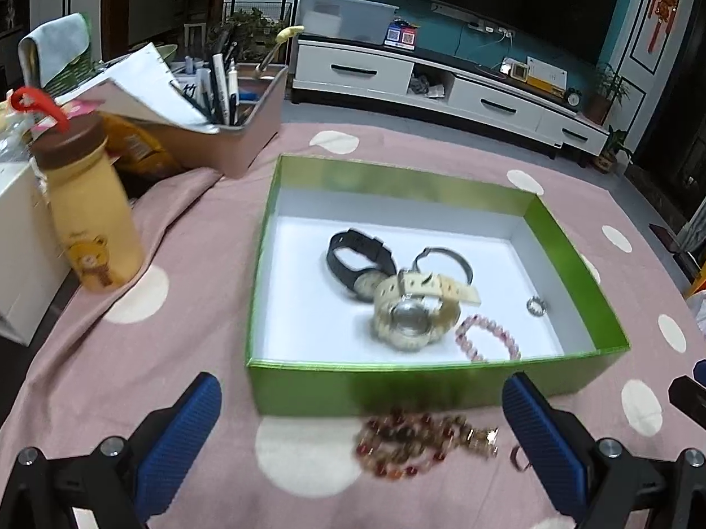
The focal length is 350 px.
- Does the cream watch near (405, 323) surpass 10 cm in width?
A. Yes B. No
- B
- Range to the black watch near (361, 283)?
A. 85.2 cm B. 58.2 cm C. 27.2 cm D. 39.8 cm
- C
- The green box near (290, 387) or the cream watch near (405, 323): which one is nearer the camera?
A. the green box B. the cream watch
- A
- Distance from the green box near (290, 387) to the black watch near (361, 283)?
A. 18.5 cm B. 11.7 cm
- B
